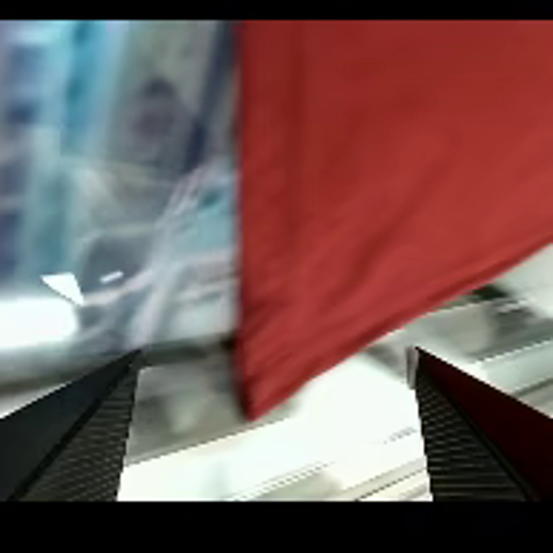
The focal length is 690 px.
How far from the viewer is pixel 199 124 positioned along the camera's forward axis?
0.161 metres

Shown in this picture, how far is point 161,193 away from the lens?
16.6 cm

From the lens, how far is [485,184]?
0.257m

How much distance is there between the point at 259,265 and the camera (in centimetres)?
20.4

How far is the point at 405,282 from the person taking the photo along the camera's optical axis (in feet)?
0.858

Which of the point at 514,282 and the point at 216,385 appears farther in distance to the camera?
the point at 514,282

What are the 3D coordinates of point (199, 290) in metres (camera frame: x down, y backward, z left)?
(0.004, -0.195, 0.022)

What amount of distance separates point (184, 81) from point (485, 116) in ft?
0.395

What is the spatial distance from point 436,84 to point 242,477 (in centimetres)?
16.1

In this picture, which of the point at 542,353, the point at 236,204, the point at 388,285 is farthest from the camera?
the point at 542,353

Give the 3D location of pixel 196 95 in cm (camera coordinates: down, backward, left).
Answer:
(-4.1, -15.5, 1.8)

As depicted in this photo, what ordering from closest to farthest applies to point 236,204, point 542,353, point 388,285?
point 236,204
point 388,285
point 542,353

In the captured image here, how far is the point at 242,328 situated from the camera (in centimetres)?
21.7

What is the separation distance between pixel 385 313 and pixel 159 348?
0.102 metres

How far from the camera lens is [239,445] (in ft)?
0.831

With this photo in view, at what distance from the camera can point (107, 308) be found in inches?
6.97

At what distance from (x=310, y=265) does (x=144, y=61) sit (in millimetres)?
96

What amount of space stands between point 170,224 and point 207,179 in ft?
0.049

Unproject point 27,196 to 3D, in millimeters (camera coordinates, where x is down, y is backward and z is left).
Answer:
(-17, -144, 52)

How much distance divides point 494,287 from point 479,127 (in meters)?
0.100

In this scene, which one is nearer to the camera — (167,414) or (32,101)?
(32,101)

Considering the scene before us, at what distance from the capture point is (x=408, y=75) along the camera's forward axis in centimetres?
19.4

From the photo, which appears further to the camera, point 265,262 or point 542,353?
point 542,353
